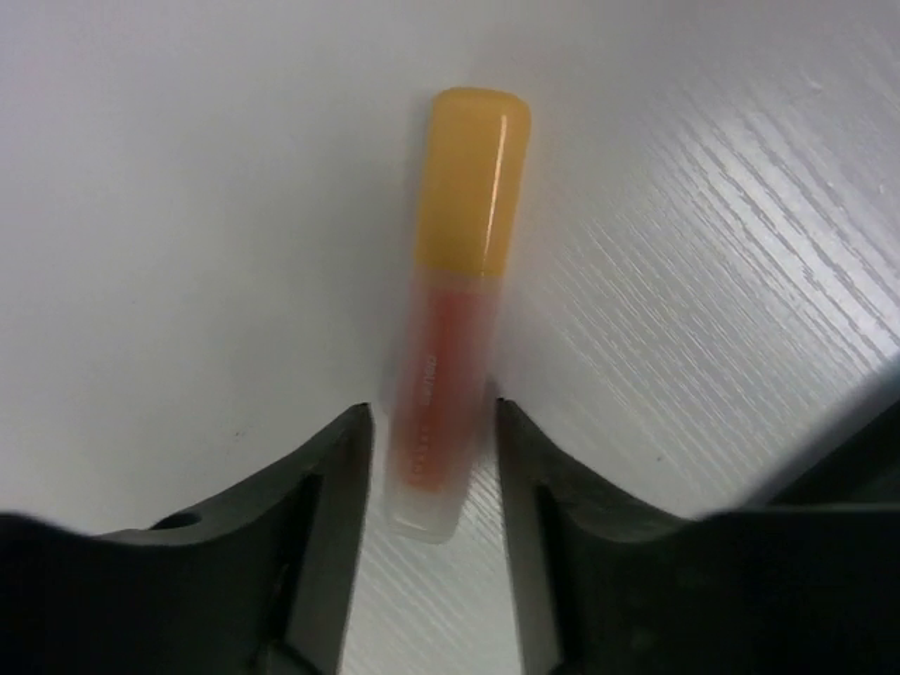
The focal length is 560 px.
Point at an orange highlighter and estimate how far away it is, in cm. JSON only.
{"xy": [480, 130], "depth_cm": 12.4}
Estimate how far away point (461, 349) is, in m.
0.14
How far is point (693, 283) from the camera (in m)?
0.14
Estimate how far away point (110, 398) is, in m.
0.18
